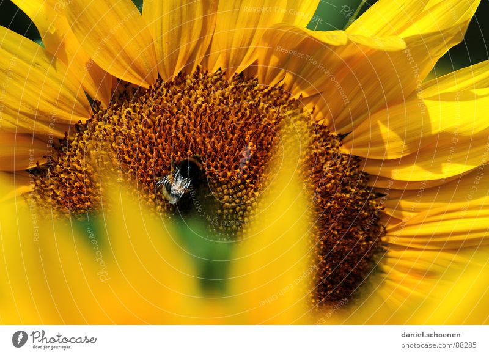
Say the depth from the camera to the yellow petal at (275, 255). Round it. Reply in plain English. 21 cm from the camera.
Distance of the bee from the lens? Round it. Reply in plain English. It's about 22 cm away.
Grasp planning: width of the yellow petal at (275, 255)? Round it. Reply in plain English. About 2 cm.
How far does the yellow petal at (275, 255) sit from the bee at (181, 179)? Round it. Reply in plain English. Best guess: 3 cm.
